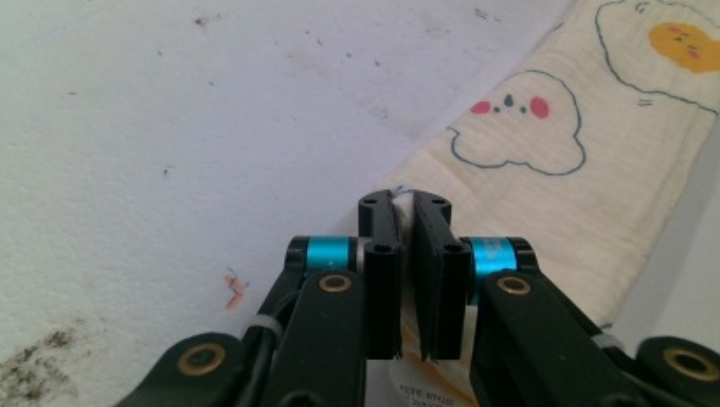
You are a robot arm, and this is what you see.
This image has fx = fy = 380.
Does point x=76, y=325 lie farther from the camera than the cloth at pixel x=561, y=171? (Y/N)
N.

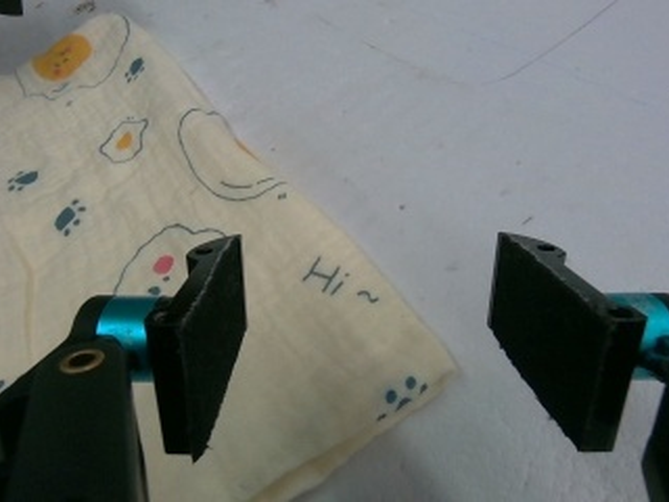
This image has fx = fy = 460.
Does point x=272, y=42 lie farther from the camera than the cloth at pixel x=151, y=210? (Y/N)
Y.

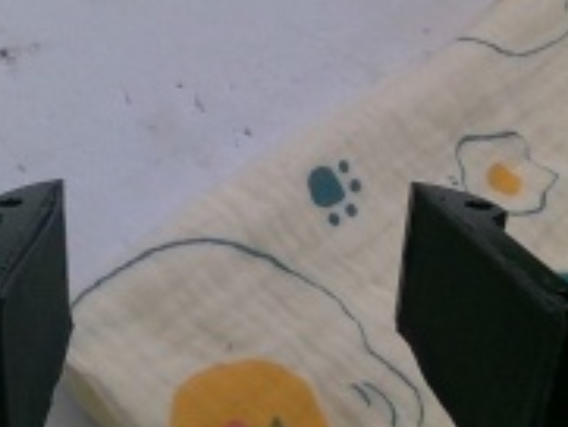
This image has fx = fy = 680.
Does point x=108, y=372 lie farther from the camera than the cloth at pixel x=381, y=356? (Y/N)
N.

